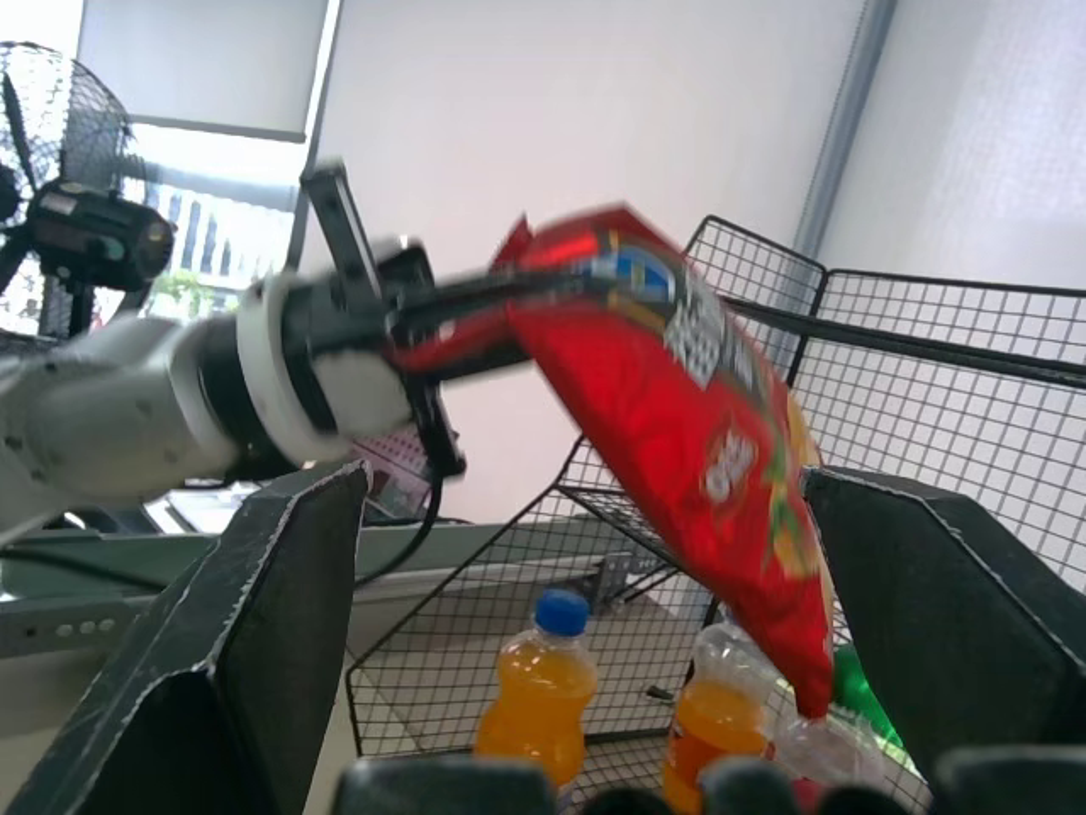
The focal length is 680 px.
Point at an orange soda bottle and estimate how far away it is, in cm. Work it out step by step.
Pixel: (545, 666)
Edges: (499, 681), (585, 705)
Span in the image = sqrt((585 - 499)^2 + (705 - 681)^2) = 89 px
Actual span: about 4.9 cm
Depth = focal length * actual span / span in the image = 680 * 4.9 / 89 = 37.4 cm
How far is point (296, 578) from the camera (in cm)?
7.3
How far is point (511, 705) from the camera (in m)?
0.360
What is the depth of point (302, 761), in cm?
7.2
